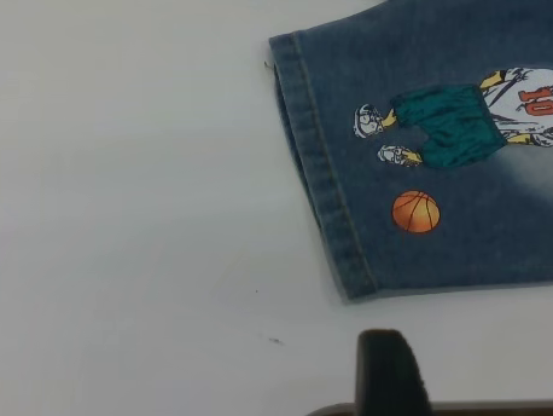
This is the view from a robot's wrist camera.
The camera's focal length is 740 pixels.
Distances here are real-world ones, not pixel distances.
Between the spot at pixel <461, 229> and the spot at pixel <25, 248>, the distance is 228 millimeters.
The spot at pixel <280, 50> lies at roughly 450 millimeters from the camera.
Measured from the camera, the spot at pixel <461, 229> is 382 millimeters away.
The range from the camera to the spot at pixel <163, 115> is 434 millimeters.
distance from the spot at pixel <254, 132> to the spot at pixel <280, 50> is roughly 61 millimeters
